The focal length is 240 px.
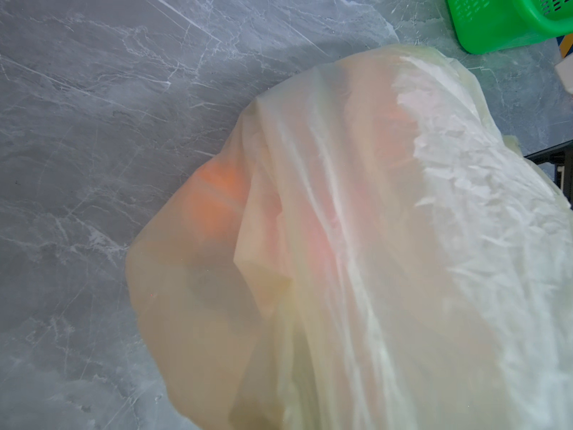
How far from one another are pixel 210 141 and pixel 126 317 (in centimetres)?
17.2

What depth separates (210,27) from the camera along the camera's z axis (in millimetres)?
256

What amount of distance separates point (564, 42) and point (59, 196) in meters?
0.837

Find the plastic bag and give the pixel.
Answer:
(391, 242)

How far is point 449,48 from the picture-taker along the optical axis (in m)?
0.342

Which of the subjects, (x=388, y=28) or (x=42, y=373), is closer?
(x=42, y=373)

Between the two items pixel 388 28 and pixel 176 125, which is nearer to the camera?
pixel 176 125

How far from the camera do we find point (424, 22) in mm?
333

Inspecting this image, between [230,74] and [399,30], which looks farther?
[399,30]

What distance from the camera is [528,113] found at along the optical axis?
38.2cm

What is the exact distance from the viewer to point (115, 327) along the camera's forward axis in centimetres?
22.4

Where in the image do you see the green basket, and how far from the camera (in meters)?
[514,26], 0.279 meters

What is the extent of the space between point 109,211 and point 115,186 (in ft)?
0.071

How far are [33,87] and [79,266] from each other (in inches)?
5.85

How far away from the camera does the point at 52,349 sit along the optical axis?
213mm

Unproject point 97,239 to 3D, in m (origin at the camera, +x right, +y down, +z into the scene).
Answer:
(-0.166, 0.020, 0.224)

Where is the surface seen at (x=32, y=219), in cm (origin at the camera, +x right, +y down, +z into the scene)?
(-21.1, 0.3, 21.3)

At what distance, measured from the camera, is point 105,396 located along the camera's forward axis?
22.0cm

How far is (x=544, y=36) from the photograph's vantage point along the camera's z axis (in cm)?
29.2
